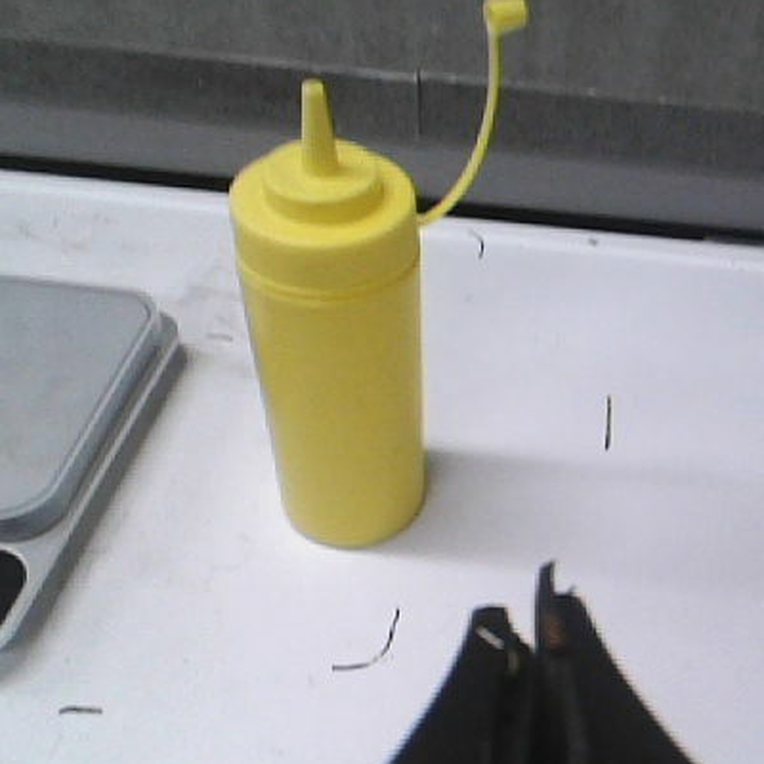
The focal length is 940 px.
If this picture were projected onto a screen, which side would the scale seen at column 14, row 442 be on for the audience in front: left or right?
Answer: left
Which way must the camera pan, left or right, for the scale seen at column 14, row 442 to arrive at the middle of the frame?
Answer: left
